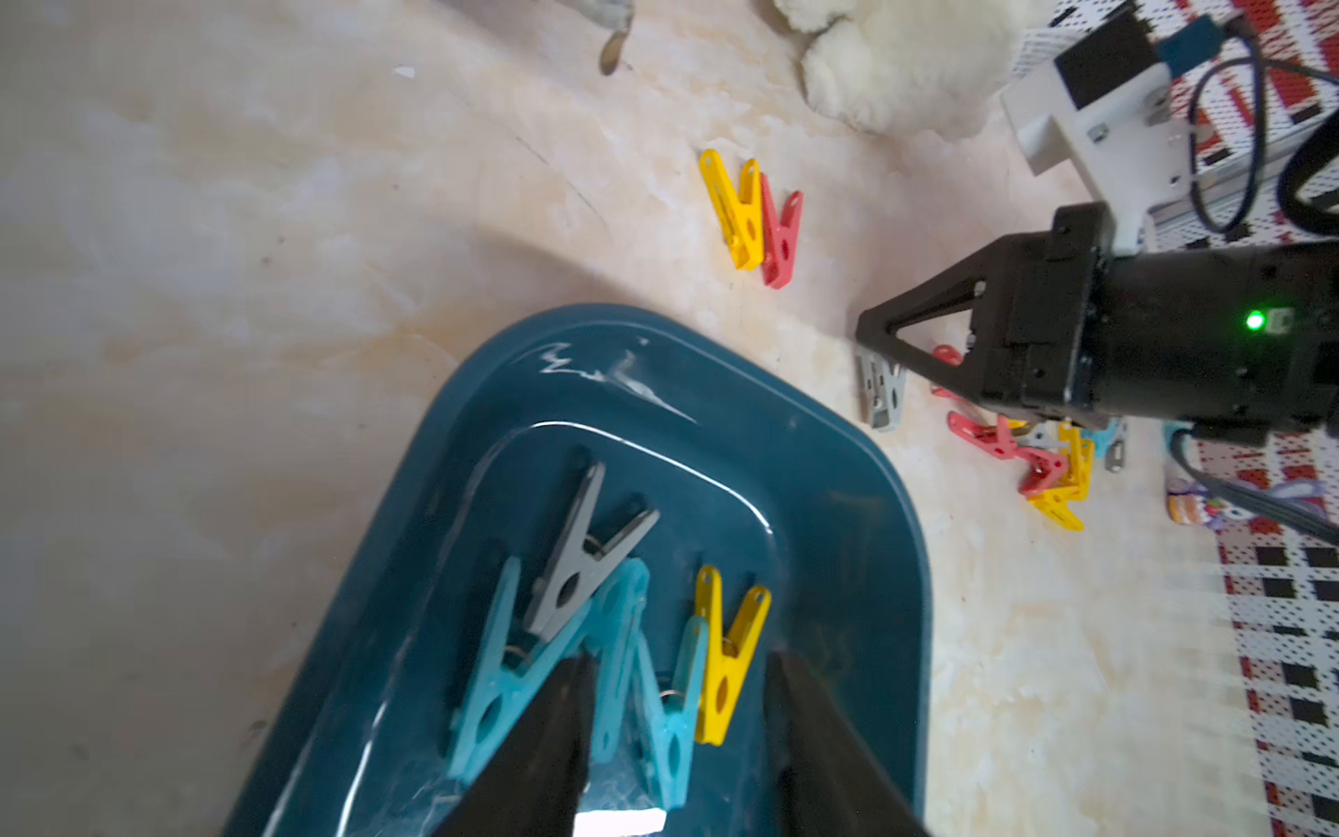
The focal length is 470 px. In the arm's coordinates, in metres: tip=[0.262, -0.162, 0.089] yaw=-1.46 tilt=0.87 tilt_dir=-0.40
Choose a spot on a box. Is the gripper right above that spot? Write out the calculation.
Box: pixel (833, 449)
Going straight down, the gripper lands at: (573, 631)
Gap right in the image ≈ 0.071 m
Gap up in the image ≈ 0.054 m
Image right, in the arm's axes = (cos(yaw), sin(yaw)) = (cos(-1.46), sin(-1.46)) = (0.111, -0.994)
Image up, in the arm's axes = (-sin(yaw), cos(yaw)) = (0.994, 0.111)
Move = gap right · image right + gap up · image up = 0.071 · (0.111, -0.994) + 0.054 · (0.994, 0.111) = (0.062, -0.065) m
New position = tip + move = (0.262, -0.162) + (0.062, -0.065) = (0.324, -0.227) m
Length of the move = √(0.062² + (-0.065)²) = 0.090 m
Lined up (within 0.02 m)? 0.090 ≥ 0.02, so no
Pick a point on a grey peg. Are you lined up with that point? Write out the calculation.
Grey peg: pixel (881, 391)
Going straight down, the gripper lands at: (573, 631)
Gap right in the image ≈ 0.165 m
Gap up in the image ≈ 0.101 m
Image right, in the arm's axes = (cos(yaw), sin(yaw)) = (cos(-1.46), sin(-1.46)) = (0.111, -0.994)
Image up, in the arm's axes = (-sin(yaw), cos(yaw)) = (0.994, 0.111)
Move = gap right · image right + gap up · image up = 0.165 · (0.111, -0.994) + 0.101 · (0.994, 0.111) = (0.119, -0.153) m
New position = tip + move = (0.262, -0.162) + (0.119, -0.153) = (0.381, -0.315) m
Length of the move = √(0.119² + (-0.153)²) = 0.194 m
Lined up (within 0.02 m)? 0.194 ≥ 0.02, so no
